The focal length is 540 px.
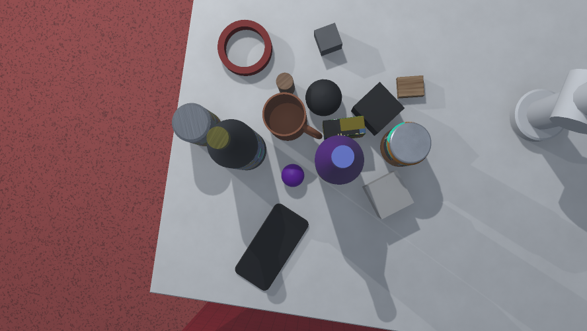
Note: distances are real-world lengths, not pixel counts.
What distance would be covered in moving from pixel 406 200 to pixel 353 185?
11.1 cm

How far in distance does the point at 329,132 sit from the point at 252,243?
257mm

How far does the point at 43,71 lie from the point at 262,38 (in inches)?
51.75

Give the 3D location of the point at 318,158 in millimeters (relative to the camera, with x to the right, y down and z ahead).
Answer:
(38, -10, 826)

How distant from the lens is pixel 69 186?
6.561ft

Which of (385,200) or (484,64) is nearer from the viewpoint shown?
(385,200)

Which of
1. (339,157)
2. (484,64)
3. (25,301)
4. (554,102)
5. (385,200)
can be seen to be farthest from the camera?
(25,301)

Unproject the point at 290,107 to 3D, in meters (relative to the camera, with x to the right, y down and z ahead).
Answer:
(-0.006, -0.109, 1.025)

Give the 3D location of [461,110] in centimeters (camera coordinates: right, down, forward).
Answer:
(31.2, -10.3, 101.5)

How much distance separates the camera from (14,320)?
1.995 m

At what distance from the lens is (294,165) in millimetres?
995

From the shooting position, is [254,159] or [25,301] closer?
[254,159]

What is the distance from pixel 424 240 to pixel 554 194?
0.829 ft

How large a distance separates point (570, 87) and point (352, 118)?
339 mm

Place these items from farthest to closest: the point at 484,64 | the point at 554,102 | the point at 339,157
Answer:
the point at 484,64 → the point at 554,102 → the point at 339,157

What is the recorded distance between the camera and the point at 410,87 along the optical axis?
100.1 centimetres

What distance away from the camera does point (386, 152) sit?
0.944m

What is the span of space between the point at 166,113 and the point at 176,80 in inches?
5.00

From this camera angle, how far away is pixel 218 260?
102.7 centimetres

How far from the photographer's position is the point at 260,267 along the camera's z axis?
1015 millimetres

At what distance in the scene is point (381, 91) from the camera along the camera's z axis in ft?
3.145

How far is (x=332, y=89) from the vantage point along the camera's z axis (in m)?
0.966

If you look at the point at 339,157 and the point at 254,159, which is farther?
the point at 254,159
